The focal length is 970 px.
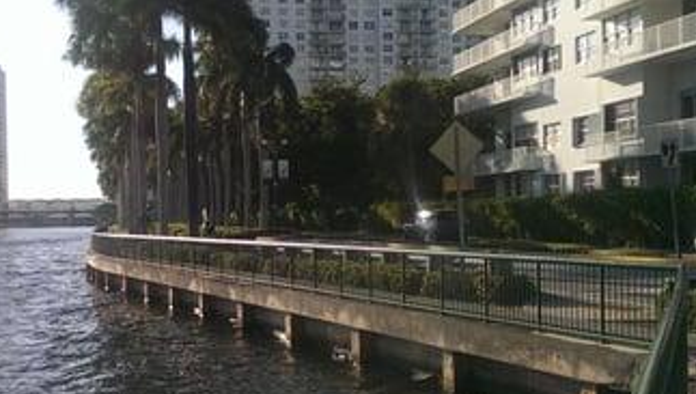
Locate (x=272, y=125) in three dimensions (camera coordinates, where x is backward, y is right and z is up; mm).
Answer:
(-71510, -5587, 5240)

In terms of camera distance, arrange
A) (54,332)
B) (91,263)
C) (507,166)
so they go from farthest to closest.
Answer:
(507,166), (91,263), (54,332)

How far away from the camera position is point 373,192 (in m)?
68.9

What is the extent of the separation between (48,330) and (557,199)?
2659cm

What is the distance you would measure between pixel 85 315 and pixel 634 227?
22.3 meters

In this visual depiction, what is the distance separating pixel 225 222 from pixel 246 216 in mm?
4526

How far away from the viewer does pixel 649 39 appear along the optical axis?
143 feet

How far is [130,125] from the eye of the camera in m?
71.2

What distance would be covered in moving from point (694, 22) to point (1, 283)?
33.5 m

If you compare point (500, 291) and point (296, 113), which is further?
point (296, 113)

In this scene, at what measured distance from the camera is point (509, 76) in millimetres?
63169

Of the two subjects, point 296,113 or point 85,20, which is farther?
point 296,113

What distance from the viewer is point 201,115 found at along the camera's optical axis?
245 feet

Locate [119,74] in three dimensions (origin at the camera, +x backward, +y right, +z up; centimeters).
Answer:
(-5606, -1334, 718)

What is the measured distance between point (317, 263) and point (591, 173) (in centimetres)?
3318

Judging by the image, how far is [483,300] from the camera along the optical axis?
15.1 meters

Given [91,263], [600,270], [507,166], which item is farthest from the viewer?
[507,166]

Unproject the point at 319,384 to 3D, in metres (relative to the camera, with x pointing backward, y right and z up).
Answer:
(-16.98, -0.50, -3.29)

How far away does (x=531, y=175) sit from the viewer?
57.9m

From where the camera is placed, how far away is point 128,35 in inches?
1849

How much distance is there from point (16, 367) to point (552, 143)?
40.2 m

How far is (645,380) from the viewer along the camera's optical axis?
4116mm

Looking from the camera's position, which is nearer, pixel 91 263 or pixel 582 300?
pixel 582 300
